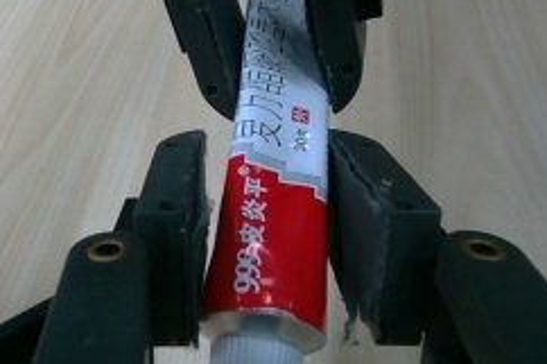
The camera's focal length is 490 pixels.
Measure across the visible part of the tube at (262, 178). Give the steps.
Real size ≈ 1.7 cm
Endpoints: (227, 178), (326, 180)
Size in pixels = √((326 − 227)² + (180 − 178)²) = 99 px
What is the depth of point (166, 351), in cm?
14.7
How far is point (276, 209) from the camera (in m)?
0.08
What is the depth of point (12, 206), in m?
0.20
